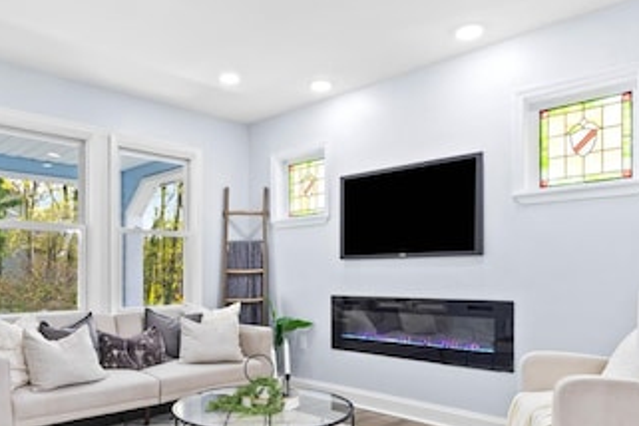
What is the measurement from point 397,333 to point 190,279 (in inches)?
77.0

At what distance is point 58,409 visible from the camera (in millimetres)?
3006

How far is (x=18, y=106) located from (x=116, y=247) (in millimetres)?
1229

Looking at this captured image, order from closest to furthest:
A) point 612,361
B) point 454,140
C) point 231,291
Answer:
point 612,361 < point 454,140 < point 231,291

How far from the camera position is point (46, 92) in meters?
4.16

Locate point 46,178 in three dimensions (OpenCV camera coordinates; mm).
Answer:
(-2101, -252, 4195)

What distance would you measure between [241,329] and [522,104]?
2.54 metres

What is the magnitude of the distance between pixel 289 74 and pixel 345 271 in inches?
63.7

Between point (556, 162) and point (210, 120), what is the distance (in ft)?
9.98

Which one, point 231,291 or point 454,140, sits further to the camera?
point 231,291

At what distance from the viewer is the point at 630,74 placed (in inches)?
134

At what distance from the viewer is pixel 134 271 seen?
15.1 ft

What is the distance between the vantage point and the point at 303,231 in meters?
5.04

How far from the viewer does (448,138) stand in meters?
4.12

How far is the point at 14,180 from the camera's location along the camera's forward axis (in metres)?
4.01

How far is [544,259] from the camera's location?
3.59 meters

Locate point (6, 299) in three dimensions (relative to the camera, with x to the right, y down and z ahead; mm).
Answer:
(-2254, 628, 3809)

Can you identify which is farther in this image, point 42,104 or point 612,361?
point 42,104

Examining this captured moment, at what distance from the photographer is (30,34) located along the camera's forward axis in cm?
355

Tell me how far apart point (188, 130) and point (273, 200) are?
100cm

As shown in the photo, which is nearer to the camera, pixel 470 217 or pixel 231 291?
pixel 470 217

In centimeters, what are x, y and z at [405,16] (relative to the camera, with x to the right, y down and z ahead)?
(49, -114, 354)

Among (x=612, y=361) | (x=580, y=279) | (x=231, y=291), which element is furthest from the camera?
(x=231, y=291)
